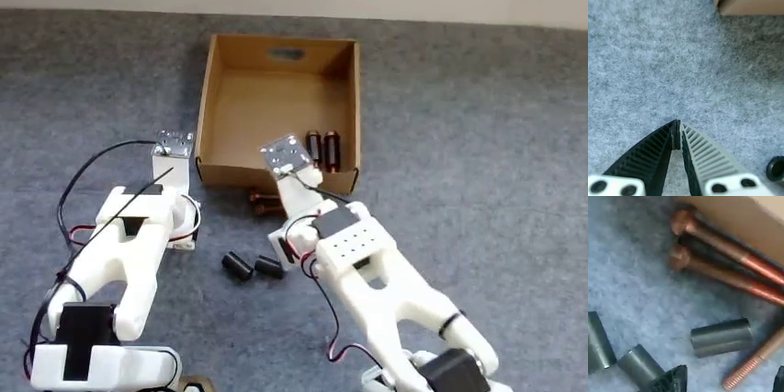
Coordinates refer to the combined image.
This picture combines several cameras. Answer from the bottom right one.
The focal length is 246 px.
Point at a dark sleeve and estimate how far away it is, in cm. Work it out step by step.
Location: (721, 337)
Edges: (691, 343), (750, 332)
Apparent span = √((750 − 691)² + (343 − 332)²) = 60 px
Real span ≈ 3.3 cm
Distance from the camera = focal length × real span / apparent span = 246 × 3.3 / 60 = 13.5 cm
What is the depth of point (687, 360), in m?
0.147
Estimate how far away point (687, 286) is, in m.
0.144
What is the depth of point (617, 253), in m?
0.143
